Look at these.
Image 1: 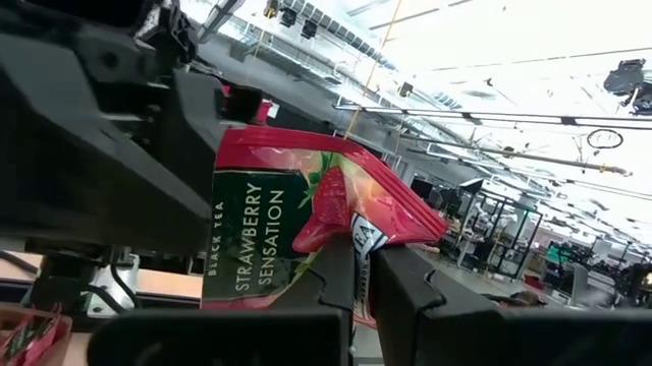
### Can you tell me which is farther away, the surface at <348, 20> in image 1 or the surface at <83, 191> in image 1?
the surface at <348, 20> in image 1

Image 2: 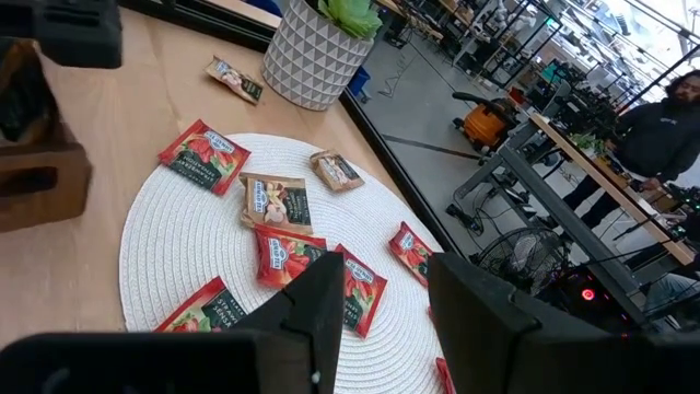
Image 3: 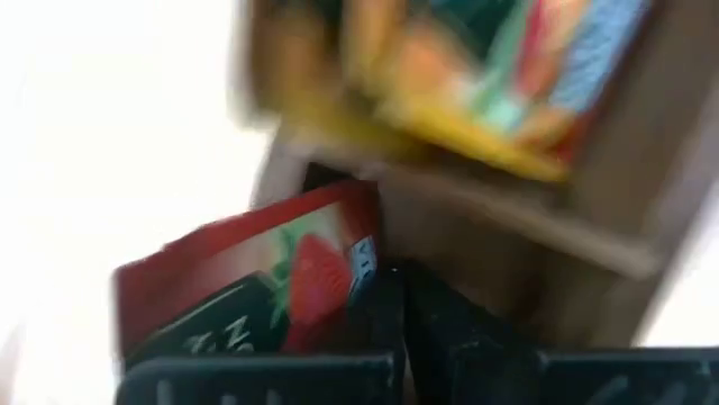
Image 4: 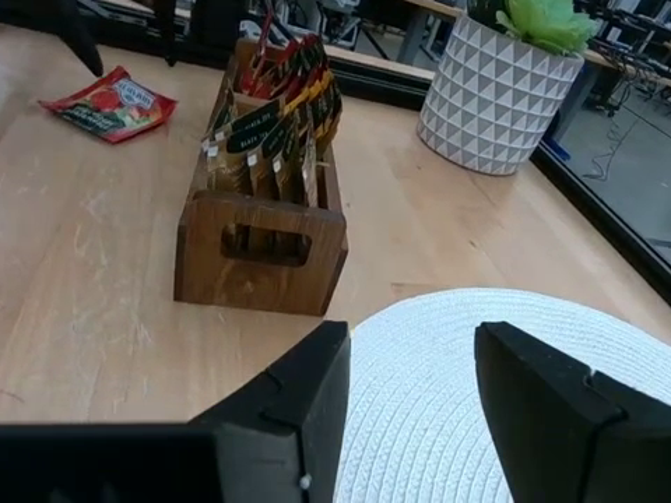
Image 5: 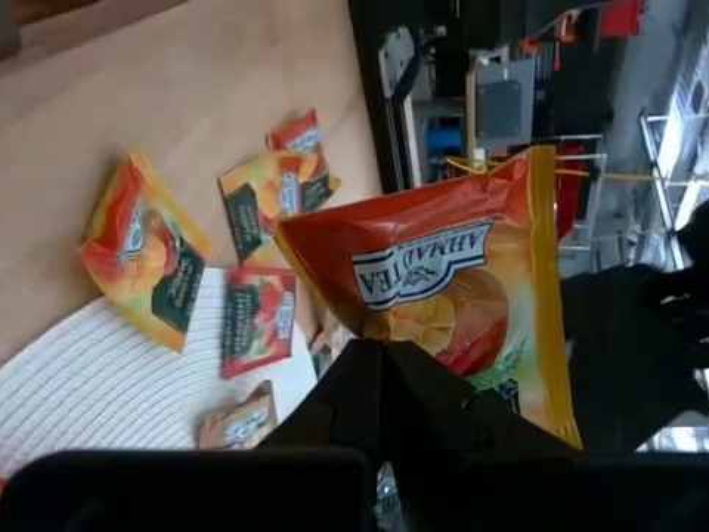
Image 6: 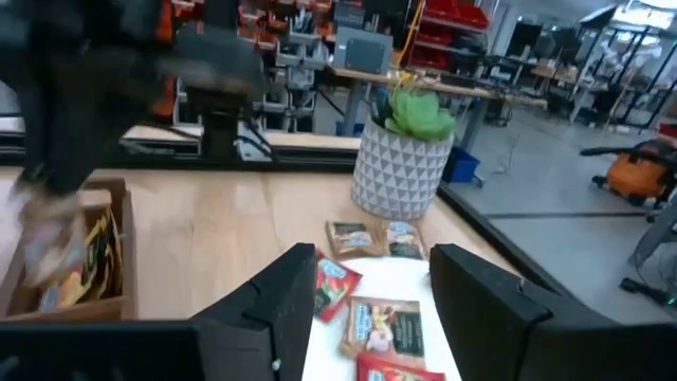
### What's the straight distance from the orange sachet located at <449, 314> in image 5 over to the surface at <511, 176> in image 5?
~3.7 centimetres

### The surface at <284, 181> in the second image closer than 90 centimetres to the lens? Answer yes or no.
yes

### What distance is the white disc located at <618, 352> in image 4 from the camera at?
~28.0 centimetres

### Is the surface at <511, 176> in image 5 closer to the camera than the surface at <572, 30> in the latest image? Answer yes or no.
yes

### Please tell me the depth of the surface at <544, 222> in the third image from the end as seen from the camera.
~40.7 centimetres

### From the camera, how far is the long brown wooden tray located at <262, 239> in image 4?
~22.0 centimetres

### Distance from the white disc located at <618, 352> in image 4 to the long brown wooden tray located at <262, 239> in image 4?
~24.0 centimetres

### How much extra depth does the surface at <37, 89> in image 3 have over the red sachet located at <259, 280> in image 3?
~4.4 centimetres

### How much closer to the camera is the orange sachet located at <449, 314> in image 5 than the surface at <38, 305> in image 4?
9.6 centimetres

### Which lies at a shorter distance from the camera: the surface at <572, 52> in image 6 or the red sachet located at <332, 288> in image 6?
the red sachet located at <332, 288> in image 6

